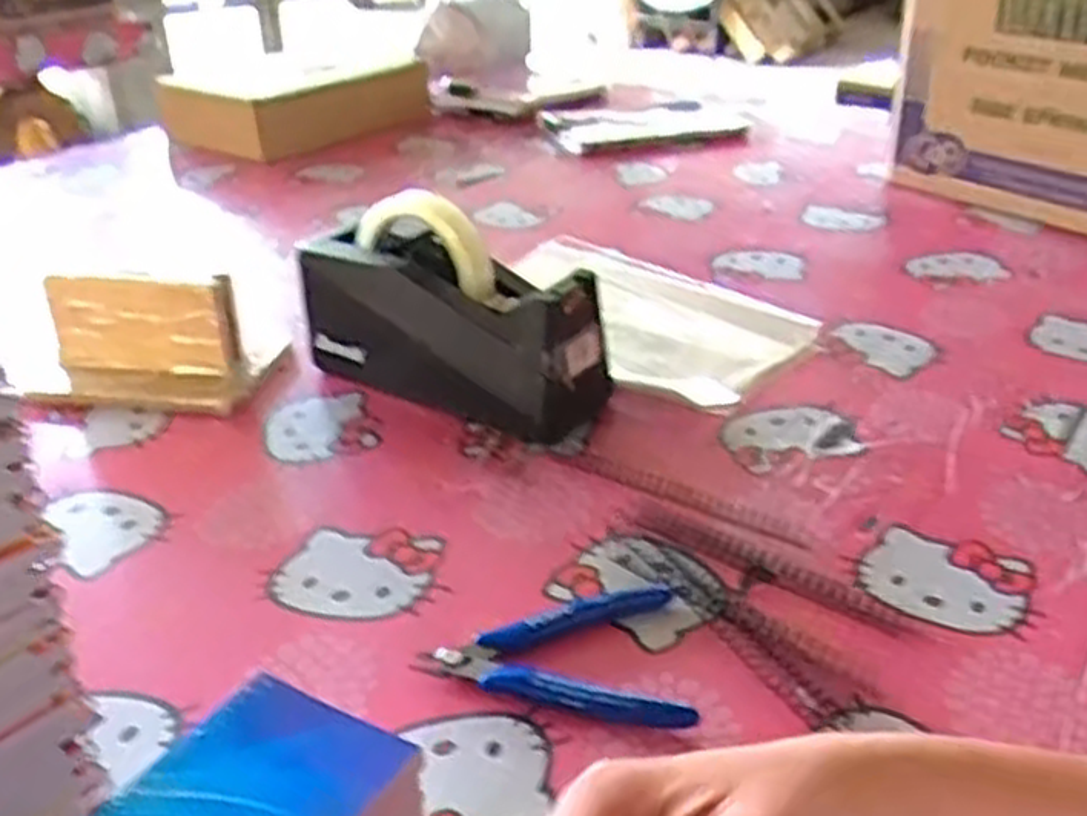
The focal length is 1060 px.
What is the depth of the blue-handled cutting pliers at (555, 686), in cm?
47.1
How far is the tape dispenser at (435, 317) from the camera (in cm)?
67.9
